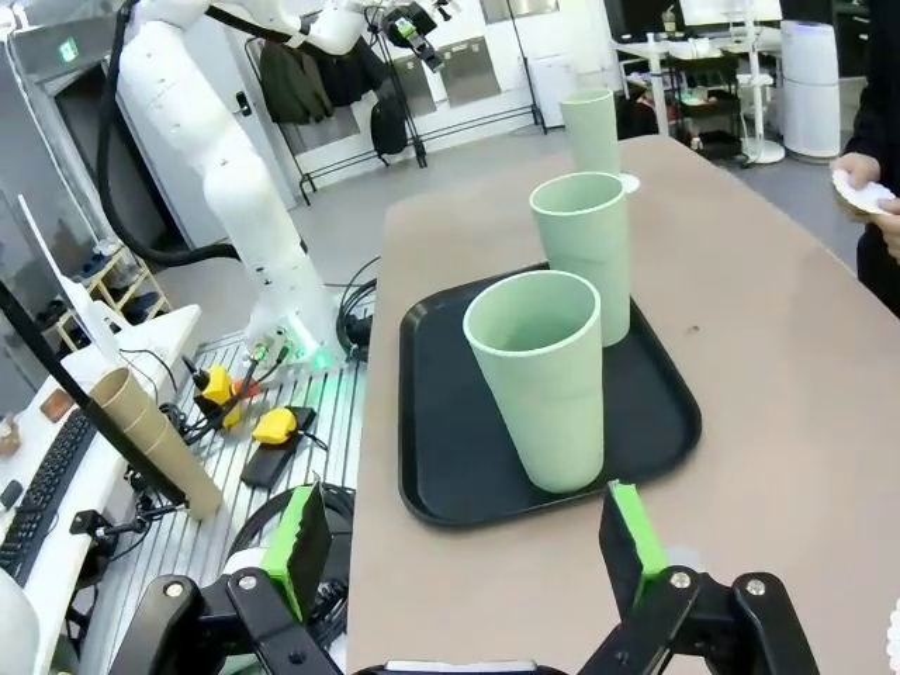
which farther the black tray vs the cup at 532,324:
The black tray
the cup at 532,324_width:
0.073 m
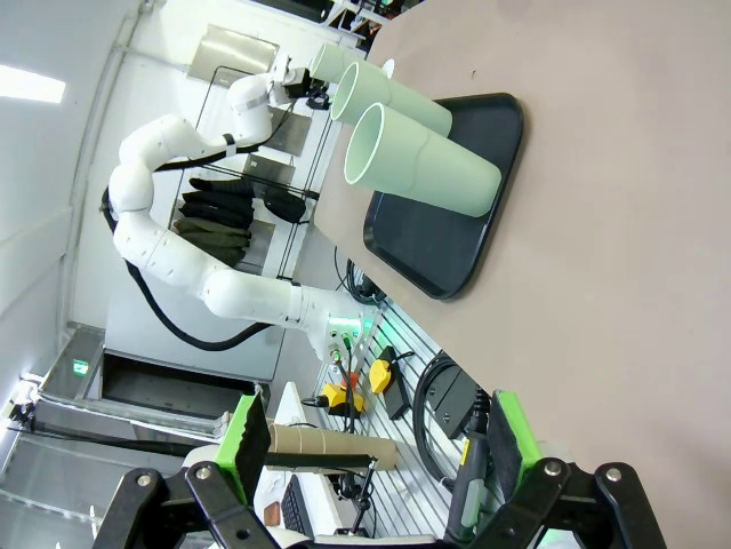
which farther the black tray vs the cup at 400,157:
The black tray
